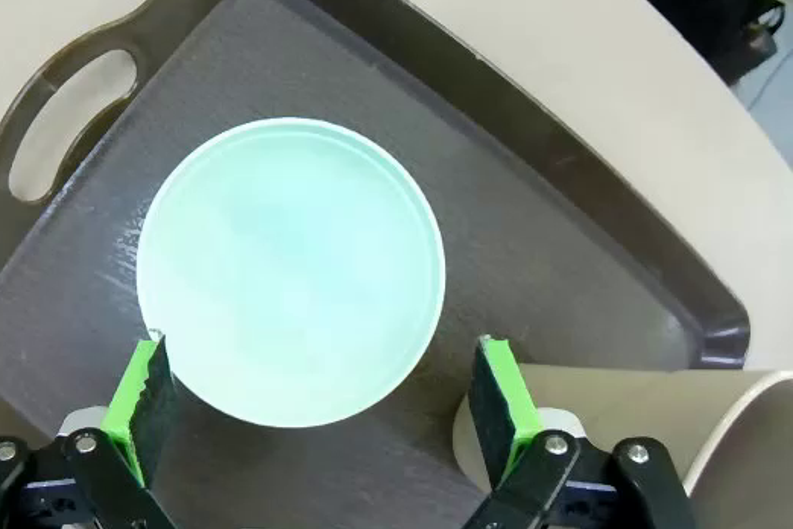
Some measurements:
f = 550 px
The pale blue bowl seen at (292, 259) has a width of 11.3 centimetres.
